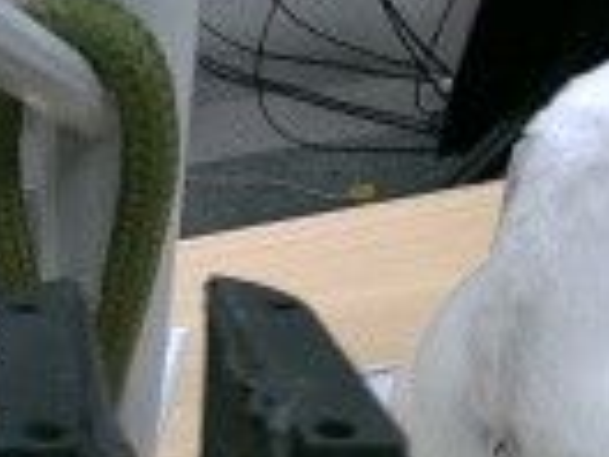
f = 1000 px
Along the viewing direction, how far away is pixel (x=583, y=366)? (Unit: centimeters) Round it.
Close to 20 cm.
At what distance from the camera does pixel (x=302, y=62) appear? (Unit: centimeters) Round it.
The depth is 206 cm.
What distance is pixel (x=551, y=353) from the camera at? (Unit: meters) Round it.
0.20 m from the camera.
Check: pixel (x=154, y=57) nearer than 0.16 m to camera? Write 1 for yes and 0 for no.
1
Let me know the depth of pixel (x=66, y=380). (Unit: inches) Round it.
Estimated at 3 in.
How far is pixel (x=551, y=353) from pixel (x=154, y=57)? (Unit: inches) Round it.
4 in or so.
